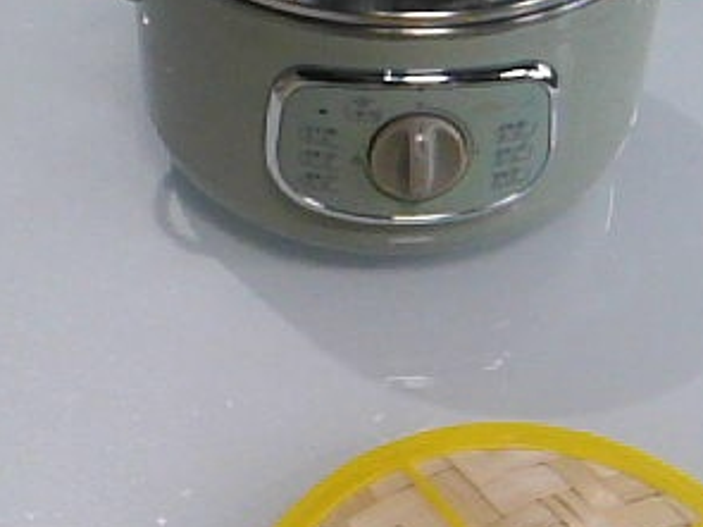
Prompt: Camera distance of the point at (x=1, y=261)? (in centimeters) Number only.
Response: 55.5

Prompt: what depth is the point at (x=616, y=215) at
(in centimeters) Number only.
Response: 59.1

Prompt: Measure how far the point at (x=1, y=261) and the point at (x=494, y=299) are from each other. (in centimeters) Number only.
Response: 23.4

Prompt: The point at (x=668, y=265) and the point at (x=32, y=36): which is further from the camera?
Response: point at (x=32, y=36)

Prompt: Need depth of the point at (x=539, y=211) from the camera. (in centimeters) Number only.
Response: 53.6

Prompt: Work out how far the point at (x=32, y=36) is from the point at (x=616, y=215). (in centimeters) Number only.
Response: 34.6

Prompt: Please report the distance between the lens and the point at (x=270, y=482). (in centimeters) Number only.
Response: 47.3

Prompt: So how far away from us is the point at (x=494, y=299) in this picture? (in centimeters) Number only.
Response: 54.8

